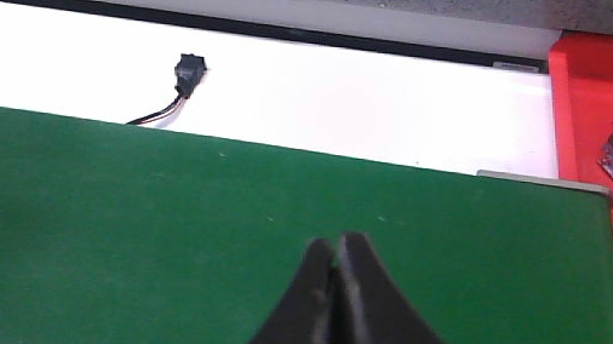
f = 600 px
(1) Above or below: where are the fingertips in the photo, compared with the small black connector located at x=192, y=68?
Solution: Below
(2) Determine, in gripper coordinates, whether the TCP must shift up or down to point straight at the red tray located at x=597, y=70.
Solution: Down
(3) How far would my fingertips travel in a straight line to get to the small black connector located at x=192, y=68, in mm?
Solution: About 404 mm
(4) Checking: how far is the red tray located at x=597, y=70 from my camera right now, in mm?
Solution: About 495 mm
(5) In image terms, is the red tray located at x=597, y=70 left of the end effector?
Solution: No
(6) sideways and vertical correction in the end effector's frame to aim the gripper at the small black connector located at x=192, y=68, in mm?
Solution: 122 mm left; 62 mm down
